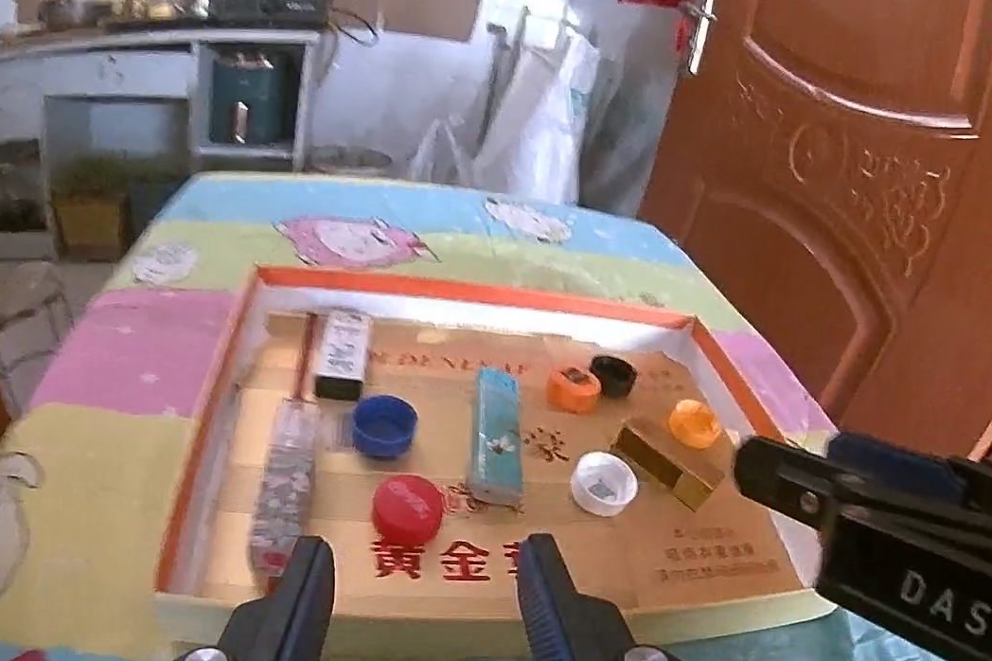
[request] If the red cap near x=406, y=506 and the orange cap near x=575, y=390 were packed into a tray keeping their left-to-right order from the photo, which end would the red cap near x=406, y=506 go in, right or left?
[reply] left
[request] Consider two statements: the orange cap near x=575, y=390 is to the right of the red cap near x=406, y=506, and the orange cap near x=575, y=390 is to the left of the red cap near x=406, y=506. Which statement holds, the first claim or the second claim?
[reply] the first claim
